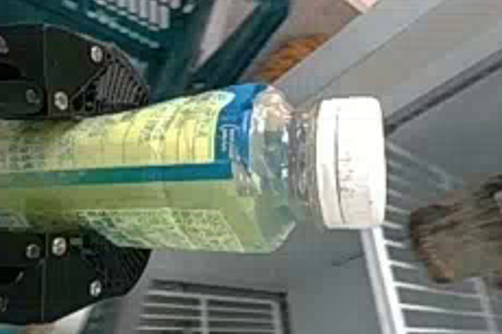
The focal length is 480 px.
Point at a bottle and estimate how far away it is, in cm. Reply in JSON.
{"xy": [199, 173], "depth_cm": 13.5}
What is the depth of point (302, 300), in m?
0.876
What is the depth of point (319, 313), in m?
0.838
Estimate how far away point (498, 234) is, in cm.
34.3
